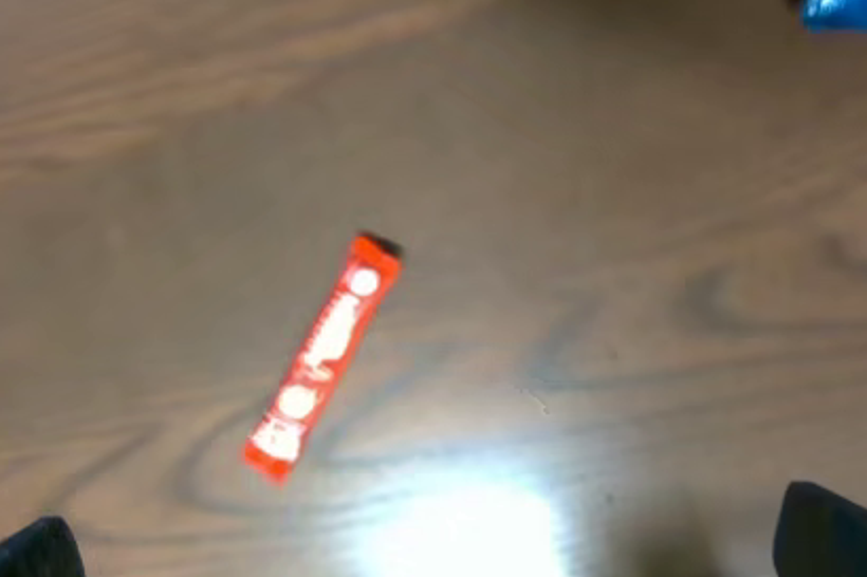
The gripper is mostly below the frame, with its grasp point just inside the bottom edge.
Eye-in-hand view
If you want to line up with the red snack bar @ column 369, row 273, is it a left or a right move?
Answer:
With respect to the fingers, the red snack bar is located on the left.
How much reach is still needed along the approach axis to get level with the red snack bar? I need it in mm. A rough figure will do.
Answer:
Measured along the approach axis, the fingertips are short of the red snack bar by 303 mm.
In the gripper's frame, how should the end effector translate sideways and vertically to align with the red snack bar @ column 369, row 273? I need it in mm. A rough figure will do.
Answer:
The alignment correction needed for the red snack bar @ column 369, row 273 in the gripper's own frame is 25 mm left and 77 mm down.
